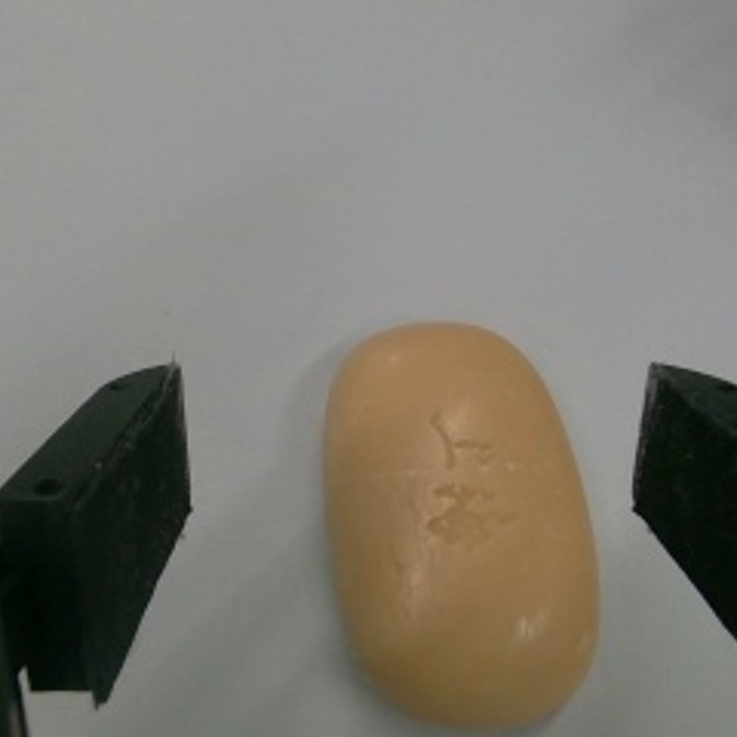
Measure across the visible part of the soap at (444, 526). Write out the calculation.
Real size ~ 5.6 cm
Endpoints: (329, 540), (585, 511)
Size in pixels = sqrt((585 - 329)**2 + (540 - 511)**2) = 258 px
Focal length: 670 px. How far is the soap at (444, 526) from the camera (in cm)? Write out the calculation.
Depth = focal length * real size / size in pixels = 670 * 5.6 / 258 = 14.5 cm
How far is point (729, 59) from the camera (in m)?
0.248
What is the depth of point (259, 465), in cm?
16.8
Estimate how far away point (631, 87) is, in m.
0.239
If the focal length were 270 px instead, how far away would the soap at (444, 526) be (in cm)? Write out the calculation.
Depth = focal length * real size / size in pixels = 270 * 5.6 / 258 = 5.9 cm
